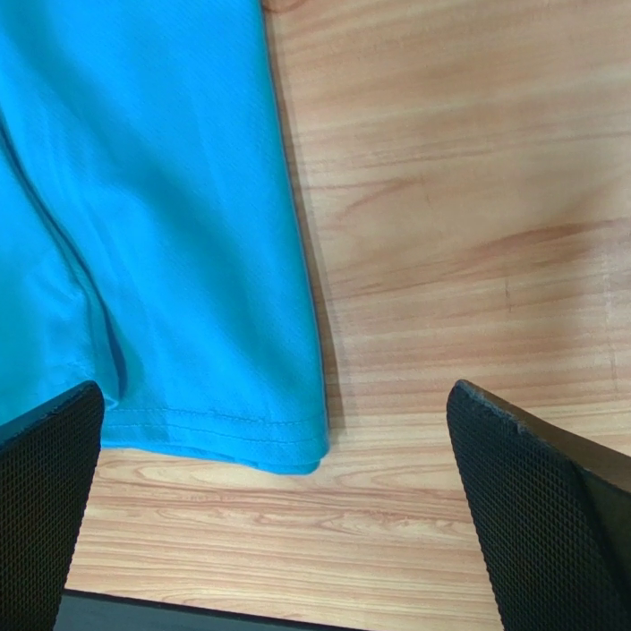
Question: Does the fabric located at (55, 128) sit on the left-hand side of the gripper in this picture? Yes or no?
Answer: yes

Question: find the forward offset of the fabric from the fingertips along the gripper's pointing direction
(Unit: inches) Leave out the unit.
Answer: 5

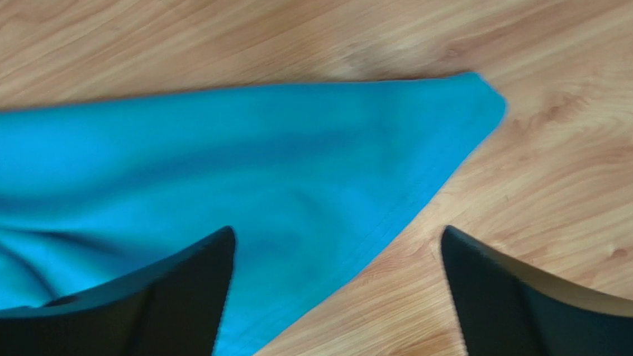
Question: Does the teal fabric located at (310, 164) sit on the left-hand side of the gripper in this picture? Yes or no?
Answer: yes

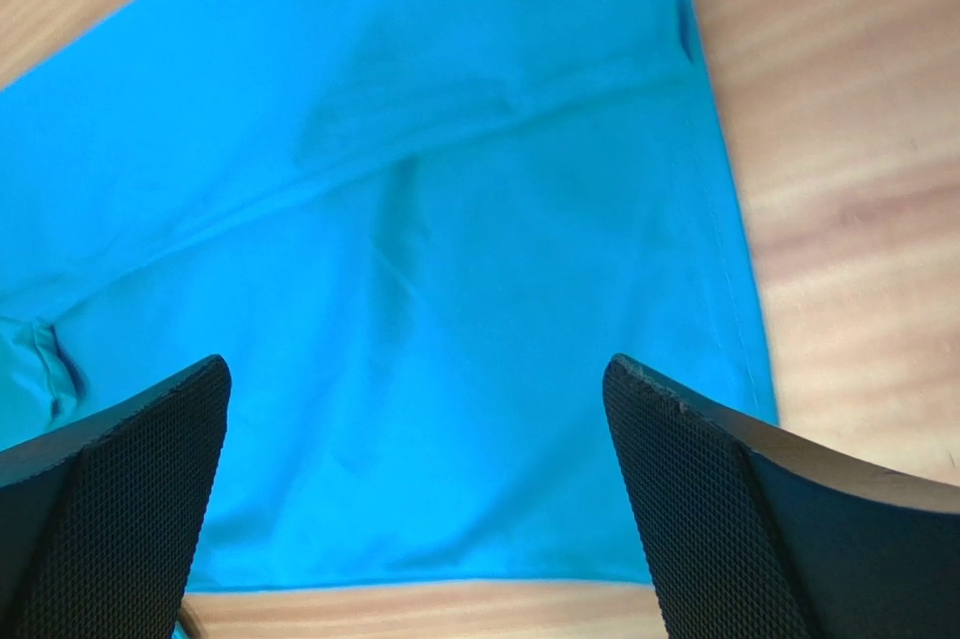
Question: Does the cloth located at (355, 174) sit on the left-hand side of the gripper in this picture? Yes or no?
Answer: yes

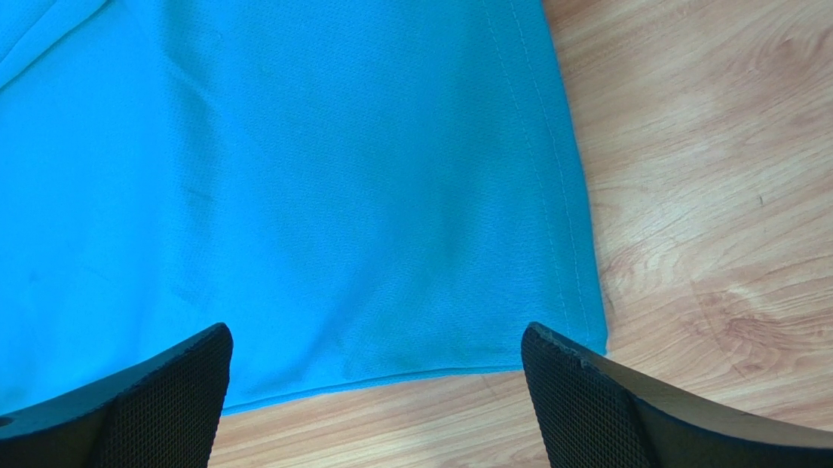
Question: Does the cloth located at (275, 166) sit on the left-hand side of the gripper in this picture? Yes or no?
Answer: yes

